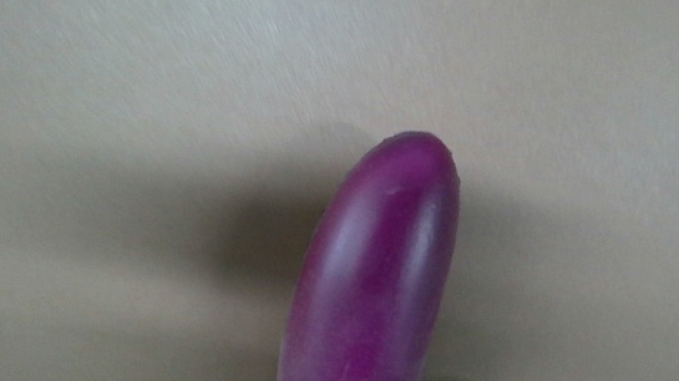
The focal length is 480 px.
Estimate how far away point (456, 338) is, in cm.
16.3
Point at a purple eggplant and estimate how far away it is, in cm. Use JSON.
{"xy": [375, 269], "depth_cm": 10.7}
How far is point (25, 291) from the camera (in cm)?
14.0
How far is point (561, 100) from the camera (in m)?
0.150
